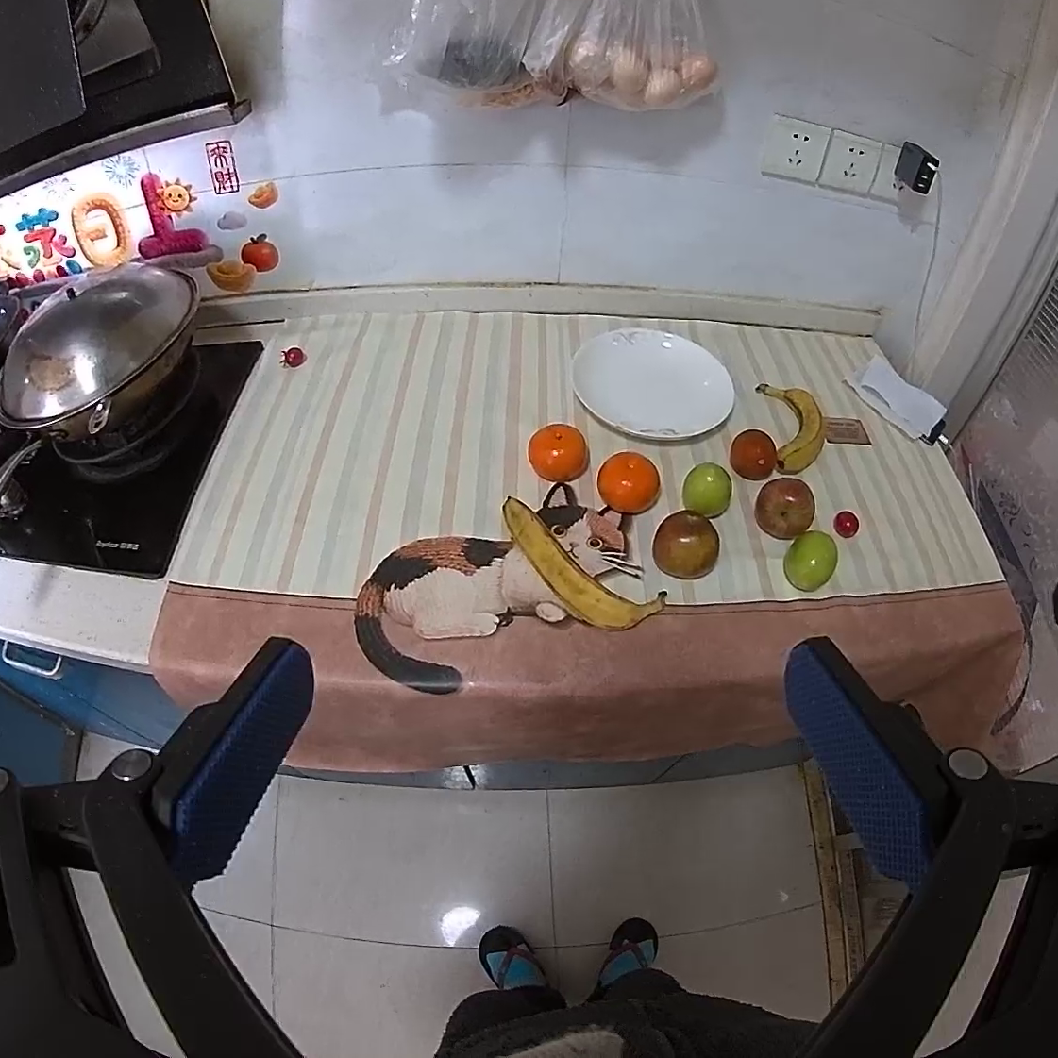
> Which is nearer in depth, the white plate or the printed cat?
The printed cat.
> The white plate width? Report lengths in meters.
0.205 metres.
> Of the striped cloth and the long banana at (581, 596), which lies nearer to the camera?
The long banana.
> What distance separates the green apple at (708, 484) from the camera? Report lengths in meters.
0.575 metres.
